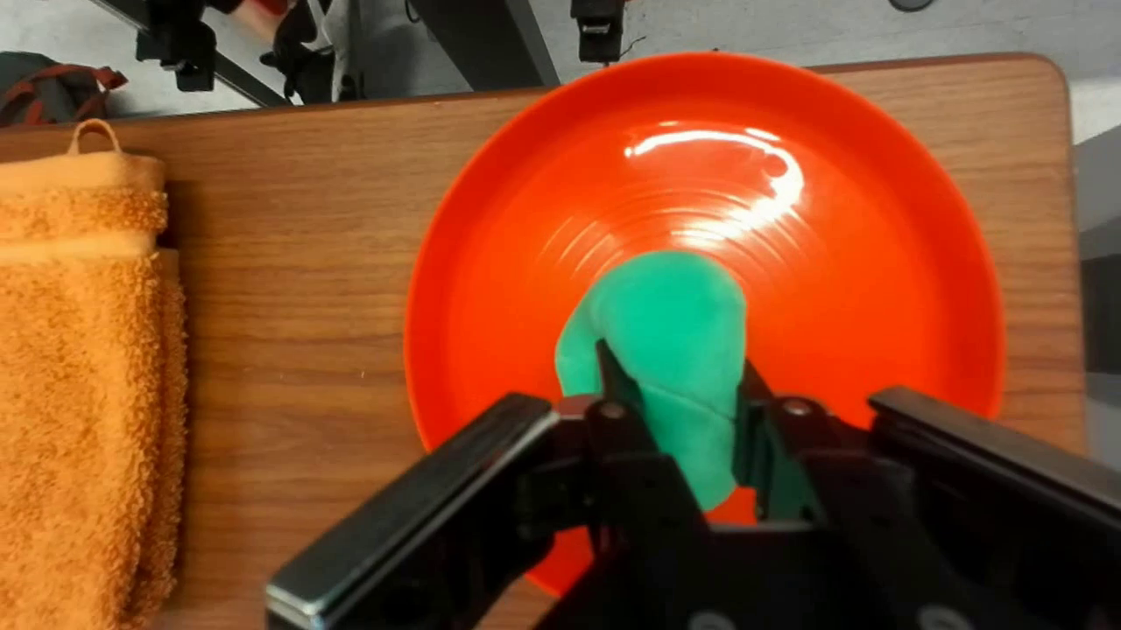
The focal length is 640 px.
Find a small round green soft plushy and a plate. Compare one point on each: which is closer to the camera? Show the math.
Small round green soft plushy: at (663, 307), depth ≈ 16.6 cm
Plate: at (710, 154), depth ≈ 22.6 cm
Depths: 16.6 < 22.6
Answer: small round green soft plushy
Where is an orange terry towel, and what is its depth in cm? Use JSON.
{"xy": [91, 294], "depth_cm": 23.3}
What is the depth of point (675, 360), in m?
0.15
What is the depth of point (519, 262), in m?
0.23
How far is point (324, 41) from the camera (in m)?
0.90
